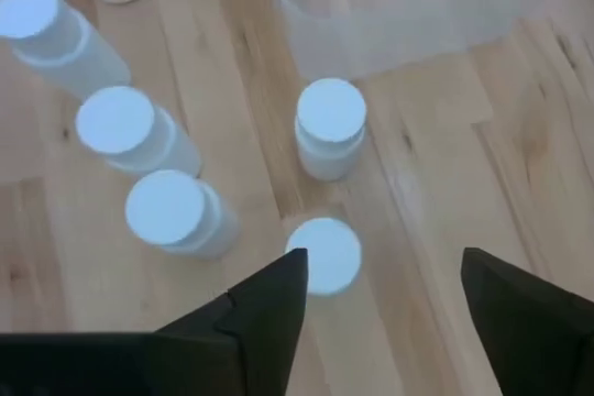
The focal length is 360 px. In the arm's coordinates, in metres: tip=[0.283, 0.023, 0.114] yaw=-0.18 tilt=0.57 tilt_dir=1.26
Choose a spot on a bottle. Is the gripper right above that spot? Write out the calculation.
Bottle: at (58, 44)
Spot straight below the gripper: (362, 267)
Offset right in the image ~ -0.160 m
Offset up in the image ~ 0.114 m
Image right, in the arm's axes = (cos(yaw), sin(yaw)) = (cos(-0.18), sin(-0.18)) = (0.984, -0.179)
Image up, in the arm's axes = (-sin(yaw), cos(yaw)) = (0.179, 0.984)
Move = offset right * image right + offset up * image up = -0.160 * (0.984, -0.179) + 0.114 * (0.179, 0.984) = (-0.137, 0.141) m
Goal = tip + move = (0.283, 0.023) + (-0.137, 0.141) = (0.146, 0.164) m
Length of the move = sqrt((-0.137)**2 + 0.141**2) = 0.197 m
Lined up (within 0.02 m)? 0.197 >= 0.02, so no
